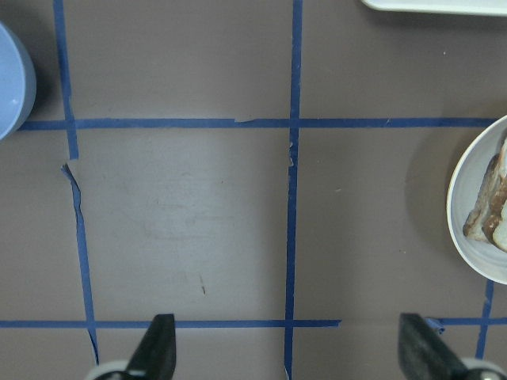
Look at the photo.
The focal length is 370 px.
> Determine how far the end effector tips are from the bread.
[A] 54 cm [B] 33 cm
[B]
